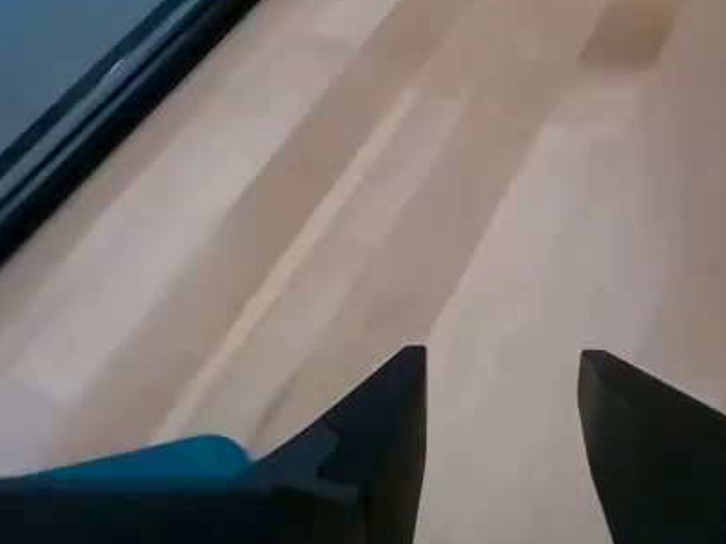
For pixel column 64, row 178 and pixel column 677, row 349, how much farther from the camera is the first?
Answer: 11.7 cm
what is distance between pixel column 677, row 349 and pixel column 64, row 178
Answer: 35.8 cm
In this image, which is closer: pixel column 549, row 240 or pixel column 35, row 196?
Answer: pixel column 549, row 240
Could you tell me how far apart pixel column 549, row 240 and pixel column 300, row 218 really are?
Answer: 13.9 cm
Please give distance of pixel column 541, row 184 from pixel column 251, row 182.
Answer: 17.1 cm
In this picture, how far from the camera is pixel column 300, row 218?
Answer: 34.0 cm
